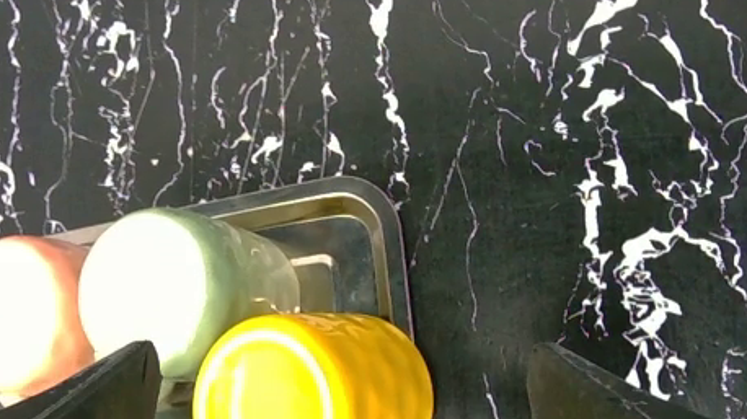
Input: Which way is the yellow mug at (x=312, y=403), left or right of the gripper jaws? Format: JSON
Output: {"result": "left"}
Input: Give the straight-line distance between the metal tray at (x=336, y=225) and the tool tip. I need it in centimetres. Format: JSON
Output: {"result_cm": 21.9}
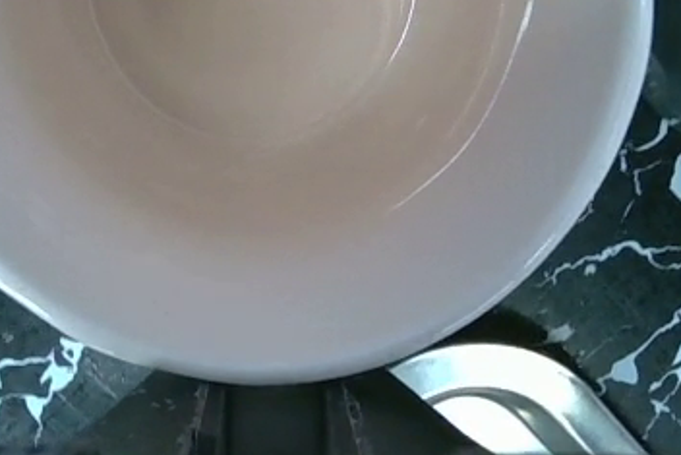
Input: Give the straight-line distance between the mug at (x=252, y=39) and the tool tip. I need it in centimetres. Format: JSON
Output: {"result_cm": 5.2}
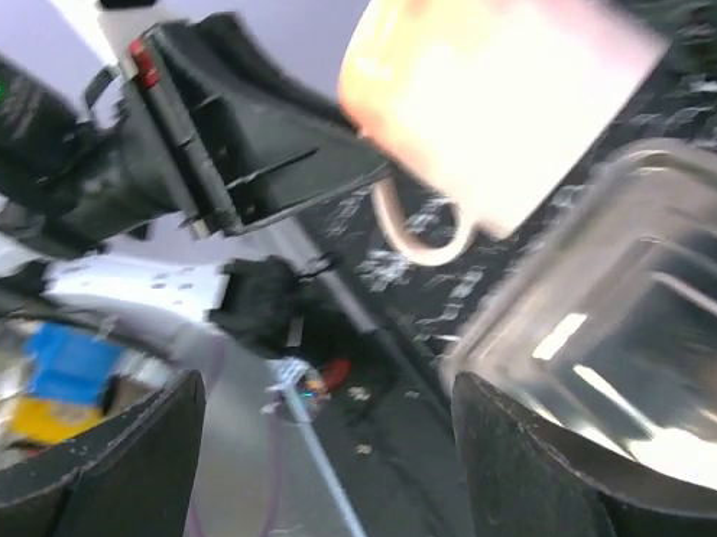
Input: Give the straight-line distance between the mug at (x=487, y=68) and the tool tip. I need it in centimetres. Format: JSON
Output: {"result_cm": 11.3}
